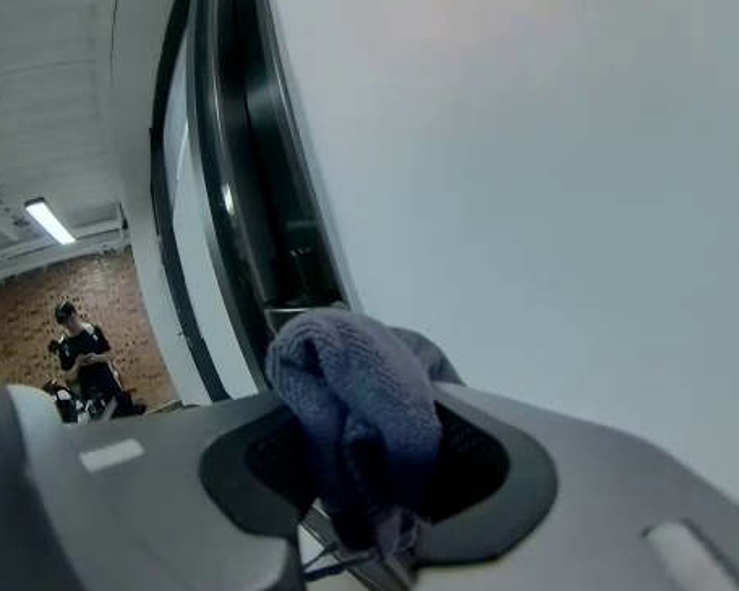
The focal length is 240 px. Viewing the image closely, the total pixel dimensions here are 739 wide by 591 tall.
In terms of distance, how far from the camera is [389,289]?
0.618 ft

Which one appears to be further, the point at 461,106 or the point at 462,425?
the point at 461,106

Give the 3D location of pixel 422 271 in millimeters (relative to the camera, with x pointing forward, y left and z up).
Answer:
(164, -36, 16)

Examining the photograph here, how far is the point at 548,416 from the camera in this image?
0.066m

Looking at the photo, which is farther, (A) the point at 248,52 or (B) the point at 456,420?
(A) the point at 248,52

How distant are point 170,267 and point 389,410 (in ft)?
6.349

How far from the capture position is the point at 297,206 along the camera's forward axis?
0.211 meters

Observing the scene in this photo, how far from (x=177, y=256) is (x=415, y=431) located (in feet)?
6.340

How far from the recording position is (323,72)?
6.24 inches

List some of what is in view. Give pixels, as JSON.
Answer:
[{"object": "glass", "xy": [590, 131]}, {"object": "person", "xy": [81, 337]}]

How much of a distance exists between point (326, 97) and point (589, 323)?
0.247 m

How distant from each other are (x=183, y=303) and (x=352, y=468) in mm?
1895

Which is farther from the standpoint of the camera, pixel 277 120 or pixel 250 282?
pixel 250 282

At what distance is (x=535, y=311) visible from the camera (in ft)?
0.399

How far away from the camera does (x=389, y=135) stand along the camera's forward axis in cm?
14.3

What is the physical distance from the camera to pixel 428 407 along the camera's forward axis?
81mm

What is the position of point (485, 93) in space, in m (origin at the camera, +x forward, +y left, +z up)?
(0.097, -0.062, 0.107)

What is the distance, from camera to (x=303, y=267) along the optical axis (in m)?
0.227
